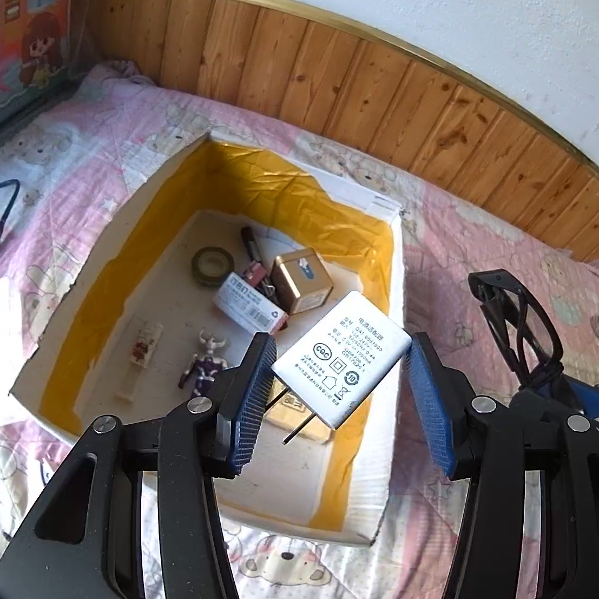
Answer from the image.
If the wrist rolled 180 degrees so the camera is upside down, would the tape roll @ column 212, row 265 show up to the left or right of the white plug-in charger @ column 342, row 358? -> right
A robot must reject the incorrect claim about distance to the camera. Which does it reject: the tape roll @ column 212, row 265 is nearer or the white plug-in charger @ column 342, row 358 is nearer? -> the tape roll is nearer
If this shot were displayed mirrored, like a selfie preview, is the white plug-in charger @ column 342, row 358 on the left or right of the tape roll @ column 212, row 265? -> left
